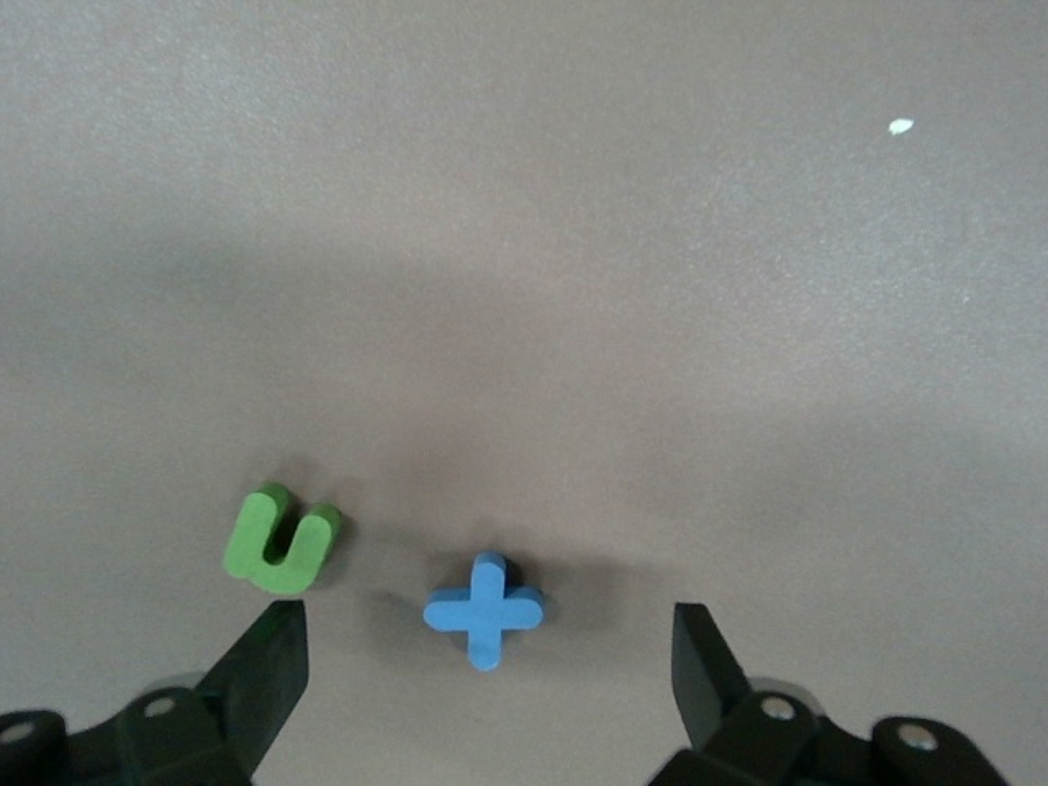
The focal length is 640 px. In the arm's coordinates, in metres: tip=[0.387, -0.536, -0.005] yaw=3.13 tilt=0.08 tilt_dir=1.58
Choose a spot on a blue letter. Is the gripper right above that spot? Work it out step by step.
Blue letter: pixel (483, 609)
Spot straight below the gripper: (489, 640)
Gap right in the image ≈ 0.000 m
Gap up in the image ≈ 0.010 m
Image right, in the arm's axes = (cos(yaw), sin(yaw)) = (cos(3.13), sin(3.13)) = (-1.000, 0.012)
Image up, in the arm's axes = (-sin(yaw), cos(yaw)) = (-0.012, -1.000)
Move = gap right · image right + gap up · image up = 0.000 · (-1.000, 0.012) + 0.010 · (-0.012, -1.000) = (0.000, -0.010) m
New position = tip + move = (0.387, -0.536) + (0.000, -0.010) = (0.387, -0.546) m
Length of the move = √(0.000² + (-0.010)²) = 0.010 m
Lined up (within 0.02 m)? 0.010 < 0.02, so yes
